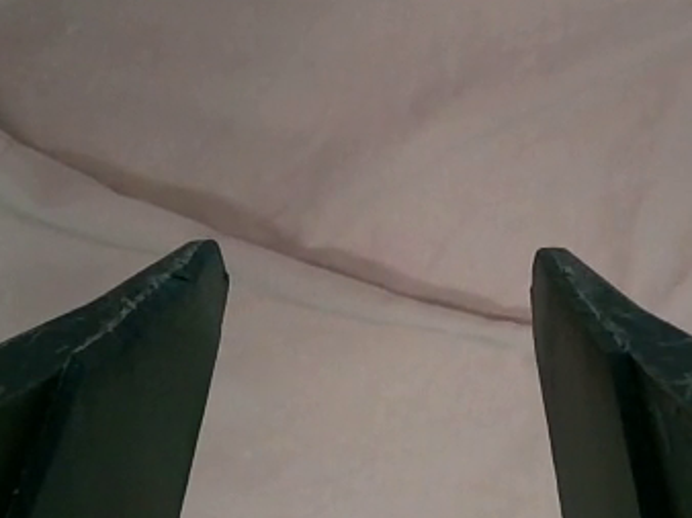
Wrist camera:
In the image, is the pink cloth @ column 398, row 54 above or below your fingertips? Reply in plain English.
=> In the image, the pink cloth @ column 398, row 54 is above the fingertips.
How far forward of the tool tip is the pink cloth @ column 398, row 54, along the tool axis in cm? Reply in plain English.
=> About 10.6 centimetres.
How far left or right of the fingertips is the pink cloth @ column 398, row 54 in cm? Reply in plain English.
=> It comes to 0.3 centimetres right.
